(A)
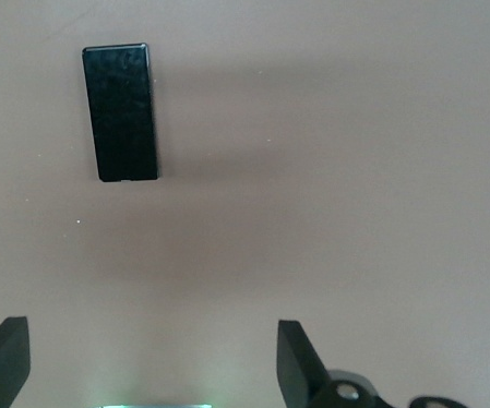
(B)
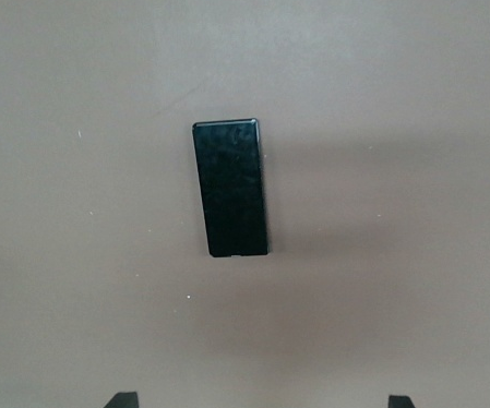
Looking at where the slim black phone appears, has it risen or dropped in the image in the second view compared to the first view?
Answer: dropped
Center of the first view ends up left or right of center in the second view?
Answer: right
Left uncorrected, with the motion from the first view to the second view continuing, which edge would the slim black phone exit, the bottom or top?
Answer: bottom
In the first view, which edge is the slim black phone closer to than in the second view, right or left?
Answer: left
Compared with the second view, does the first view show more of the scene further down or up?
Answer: down
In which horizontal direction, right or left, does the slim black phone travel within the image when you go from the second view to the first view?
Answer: left
